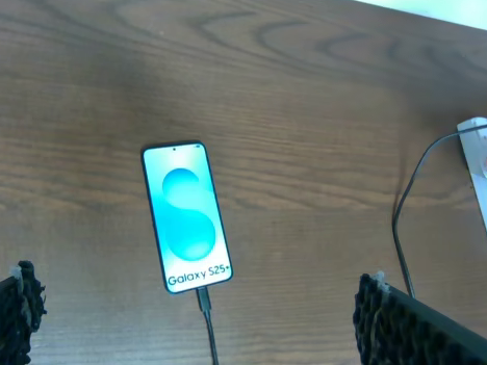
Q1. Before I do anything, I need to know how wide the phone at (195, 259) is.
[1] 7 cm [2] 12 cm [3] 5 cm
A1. [1]

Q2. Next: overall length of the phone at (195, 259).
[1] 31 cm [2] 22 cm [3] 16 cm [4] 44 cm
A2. [3]

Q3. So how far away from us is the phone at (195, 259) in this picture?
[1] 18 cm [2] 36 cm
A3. [2]

